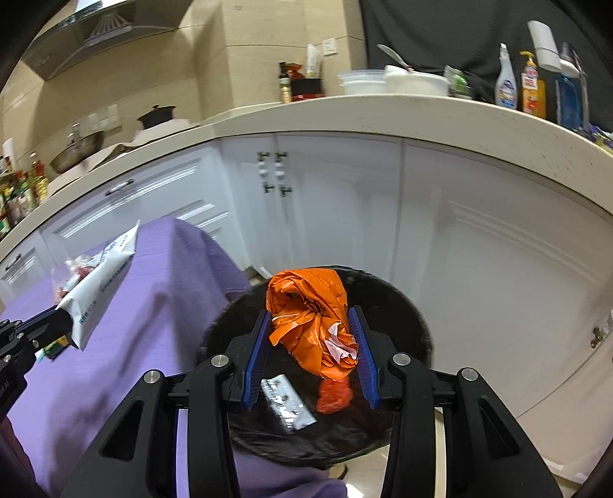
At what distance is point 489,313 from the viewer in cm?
28.6

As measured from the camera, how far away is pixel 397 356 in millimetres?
76

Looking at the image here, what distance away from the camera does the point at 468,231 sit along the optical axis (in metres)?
0.276

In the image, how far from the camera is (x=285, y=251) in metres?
0.757

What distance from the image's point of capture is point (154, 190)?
694mm

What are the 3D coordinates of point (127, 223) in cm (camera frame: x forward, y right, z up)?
(66.2, -66.5, 12.6)

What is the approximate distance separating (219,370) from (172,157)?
0.874 m

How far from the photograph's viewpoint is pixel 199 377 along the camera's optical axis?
65mm

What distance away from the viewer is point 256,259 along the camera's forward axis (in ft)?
3.411

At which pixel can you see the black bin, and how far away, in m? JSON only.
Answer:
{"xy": [405, 306], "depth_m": 0.276}

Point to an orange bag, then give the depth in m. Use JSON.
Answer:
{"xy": [306, 306], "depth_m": 0.107}

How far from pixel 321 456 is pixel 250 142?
0.716 m

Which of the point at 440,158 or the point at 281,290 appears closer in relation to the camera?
the point at 281,290

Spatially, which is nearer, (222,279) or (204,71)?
(222,279)

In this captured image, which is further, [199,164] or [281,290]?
[199,164]

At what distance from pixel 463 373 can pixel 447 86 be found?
63.1 centimetres

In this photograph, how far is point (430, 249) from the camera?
34.6cm

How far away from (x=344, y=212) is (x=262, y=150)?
31.0 centimetres

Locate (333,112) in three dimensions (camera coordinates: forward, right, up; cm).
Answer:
(32.7, 3.9, 23.6)
